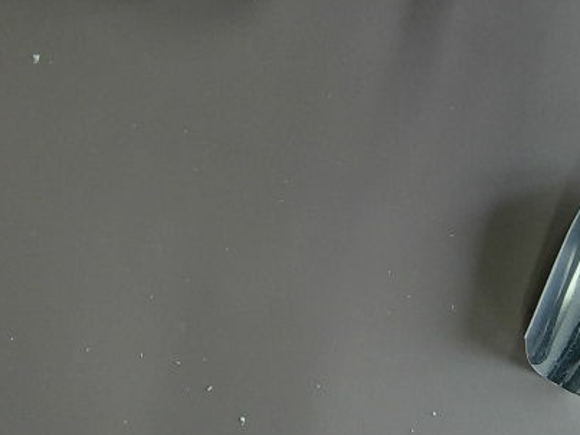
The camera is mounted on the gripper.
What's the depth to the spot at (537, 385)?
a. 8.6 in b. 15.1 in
b
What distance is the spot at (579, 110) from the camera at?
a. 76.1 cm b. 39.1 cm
b
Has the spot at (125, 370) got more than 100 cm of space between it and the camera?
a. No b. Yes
a
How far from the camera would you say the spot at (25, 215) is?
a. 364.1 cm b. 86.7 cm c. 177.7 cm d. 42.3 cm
d
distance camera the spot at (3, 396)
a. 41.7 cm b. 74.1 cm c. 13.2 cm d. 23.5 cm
a
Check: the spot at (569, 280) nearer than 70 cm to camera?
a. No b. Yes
b
